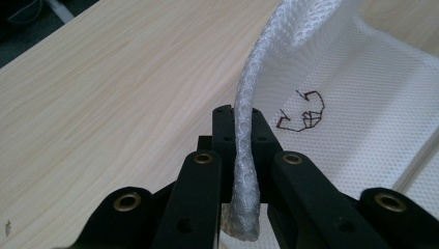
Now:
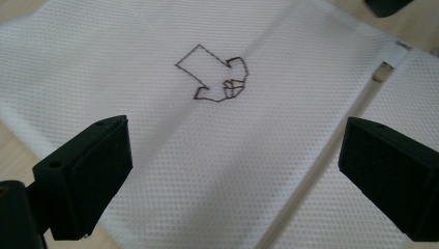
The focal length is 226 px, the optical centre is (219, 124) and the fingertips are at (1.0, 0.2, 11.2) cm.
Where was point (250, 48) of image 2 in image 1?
[325, 83]
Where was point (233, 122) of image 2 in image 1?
[312, 150]
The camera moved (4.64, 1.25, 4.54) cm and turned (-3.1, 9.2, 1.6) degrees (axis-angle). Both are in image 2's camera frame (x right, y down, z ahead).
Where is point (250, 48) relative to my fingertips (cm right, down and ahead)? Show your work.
Same point in image 1: (325, 83)
Lens distortion: small
Corrected for the turn = (325, 83) rotated by (3.1, -9.2, -1.6) degrees = (283, 71)
Disparity in x = 283 - 250 = 33 px
Pixels from centre = 283 - 219 = 64 px
Depth = (focal length × move right - pixels from centre × move ahead) / disparity = (226 × 4.64 - 64 × 4.54) / 33 = (1048.64 - 290.56) / 33 = 758.08 / 33 = 23.0 cm
Right of the camera = (x - centre x) × depth / focal length = (250 - 219) × 23.0 / 226 = 3.2 cm
Down from the camera = (y - centre y) × depth / focal length = (48 - 124) × 23.0 / 226 = -7.7 cm
From the fingertips = (right, down, depth) - fingertips = (3.2, -7.7, 23.0) - (1.0, 0.2, 11.2) = (2.2, -7.9, 11.8) cm
Between the fingers? no
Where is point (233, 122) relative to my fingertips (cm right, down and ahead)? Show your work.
Same point in image 1: (312, 150)
Lens distortion: small
Corrected for the turn = (312, 150) rotated by (3.1, -9.2, -1.6) degrees = (272, 135)
Disparity in x = 272 - 233 = 39 px
Pixels from centre = 272 - 219 = 53 px
Depth = (focal length × move right - pixels from centre × move ahead) / disparity = (226 × 4.64 - 53 × 4.54) / 39 = (1048.64 - 240.62) / 39 = 808.02 / 39 = 20.7 cm
Right of the camera = (x - centre x) × depth / focal length = (233 - 219) × 20.7 / 226 = 1.3 cm
Down from the camera = (y - centre y) × depth / focal length = (122 - 124) × 20.7 / 226 = -0.2 cm
From the fingertips = (right, down, depth) - fingertips = (1.3, -0.2, 20.7) - (1.0, 0.2, 11.2) = (0.3, -0.4, 9.5) cm
Between the fingers? no
